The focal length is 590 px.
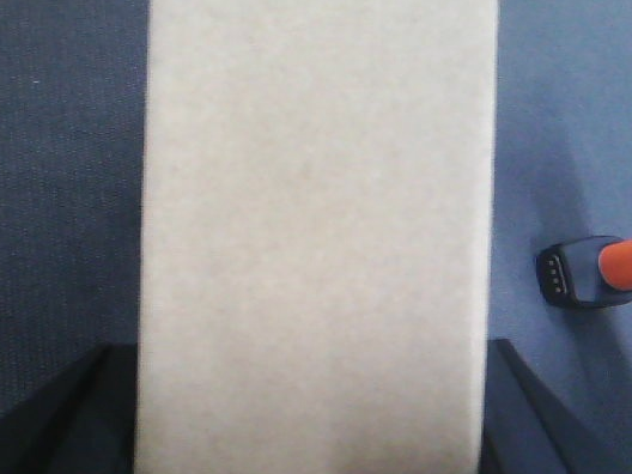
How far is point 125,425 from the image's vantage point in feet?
0.251

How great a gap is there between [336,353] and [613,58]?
487mm

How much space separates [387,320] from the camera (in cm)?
7.2

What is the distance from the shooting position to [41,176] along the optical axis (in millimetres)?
254

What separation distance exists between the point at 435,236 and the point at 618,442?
0.354 m

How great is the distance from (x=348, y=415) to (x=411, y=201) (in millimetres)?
27

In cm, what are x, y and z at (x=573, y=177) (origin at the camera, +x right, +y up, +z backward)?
(17.6, 4.1, -41.2)

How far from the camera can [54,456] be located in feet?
0.234

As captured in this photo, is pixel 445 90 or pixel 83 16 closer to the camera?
pixel 445 90

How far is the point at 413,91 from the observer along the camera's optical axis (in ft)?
0.238

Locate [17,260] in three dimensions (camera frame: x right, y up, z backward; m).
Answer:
(-0.123, -0.010, -0.241)

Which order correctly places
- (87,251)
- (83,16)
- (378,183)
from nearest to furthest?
(378,183)
(87,251)
(83,16)

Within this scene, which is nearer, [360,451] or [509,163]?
[360,451]

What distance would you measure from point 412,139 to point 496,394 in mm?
37

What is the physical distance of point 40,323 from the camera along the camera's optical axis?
0.240 metres

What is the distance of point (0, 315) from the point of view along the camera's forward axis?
233mm

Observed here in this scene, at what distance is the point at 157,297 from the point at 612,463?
0.055m

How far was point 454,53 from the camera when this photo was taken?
0.073 m

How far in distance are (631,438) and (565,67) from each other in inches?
10.08

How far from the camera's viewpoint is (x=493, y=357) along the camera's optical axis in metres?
0.090

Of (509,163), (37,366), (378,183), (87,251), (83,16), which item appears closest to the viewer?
(378,183)

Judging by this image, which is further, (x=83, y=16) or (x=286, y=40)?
(x=83, y=16)

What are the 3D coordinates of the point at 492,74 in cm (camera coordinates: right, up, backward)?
(2.2, 2.0, -7.3)
